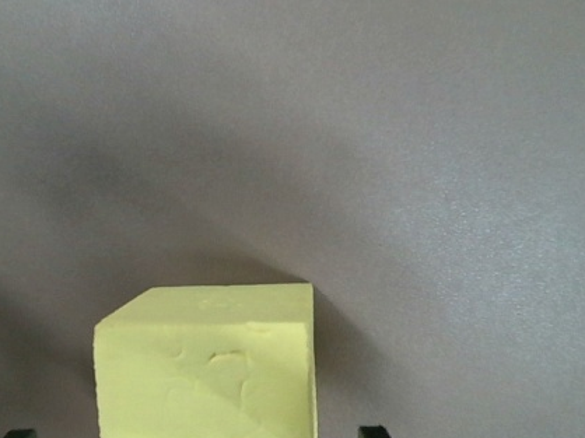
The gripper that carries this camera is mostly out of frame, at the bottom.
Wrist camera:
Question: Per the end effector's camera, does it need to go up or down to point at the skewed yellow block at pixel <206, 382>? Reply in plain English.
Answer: Up, toward the skewed yellow block at pixel <206, 382>.

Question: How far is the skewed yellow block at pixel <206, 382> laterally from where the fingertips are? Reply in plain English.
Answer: My estimate is 0.1 inches right.

